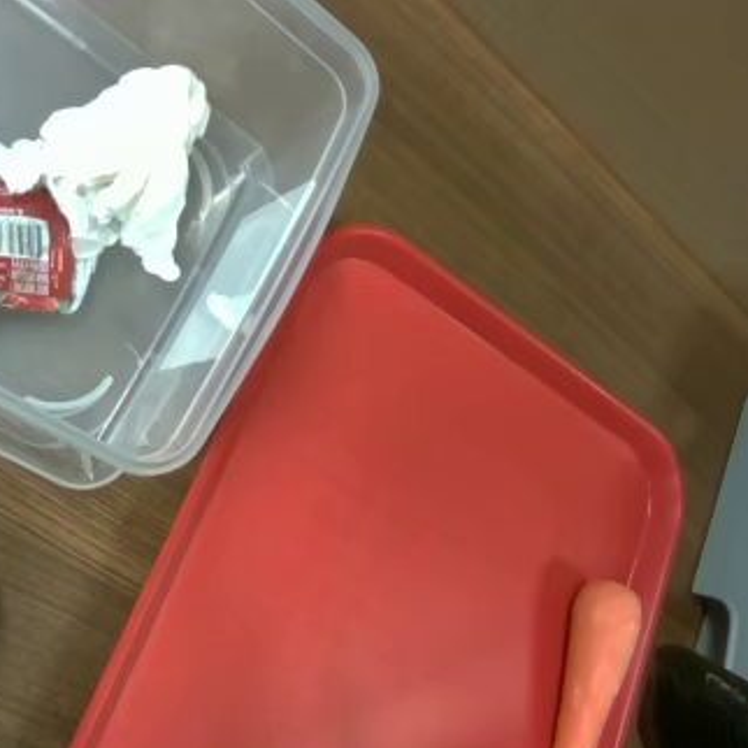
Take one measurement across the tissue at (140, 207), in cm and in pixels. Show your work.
Actual size ≈ 7.9 cm
Opposite edges: (87, 104), (176, 277)
Size in pixels = sqrt((176 - 87)^2 + (277 - 104)^2) = 195 px
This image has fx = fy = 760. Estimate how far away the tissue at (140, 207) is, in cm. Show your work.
Depth = focal length * actual size / size in pixels = 760 * 7.9 / 195 = 30.8 cm
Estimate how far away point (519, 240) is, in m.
0.45
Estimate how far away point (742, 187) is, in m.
0.46
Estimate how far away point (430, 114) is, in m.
0.43
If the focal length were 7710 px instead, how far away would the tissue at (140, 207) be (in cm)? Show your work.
Depth = focal length * actual size / size in pixels = 7710 * 7.9 / 195 = 312.4 cm
